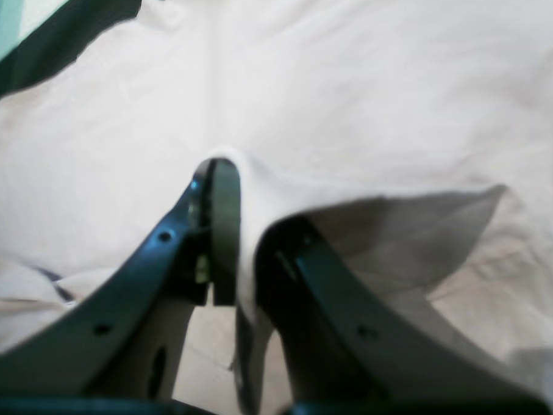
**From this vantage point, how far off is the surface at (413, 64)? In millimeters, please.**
199 mm.

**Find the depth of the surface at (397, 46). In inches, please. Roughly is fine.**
8 in.

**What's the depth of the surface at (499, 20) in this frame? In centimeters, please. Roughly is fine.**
18 cm.

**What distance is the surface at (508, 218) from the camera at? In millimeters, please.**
157 mm.

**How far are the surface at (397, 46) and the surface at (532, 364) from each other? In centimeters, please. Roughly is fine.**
17 cm.

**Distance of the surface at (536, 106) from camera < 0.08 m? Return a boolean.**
False

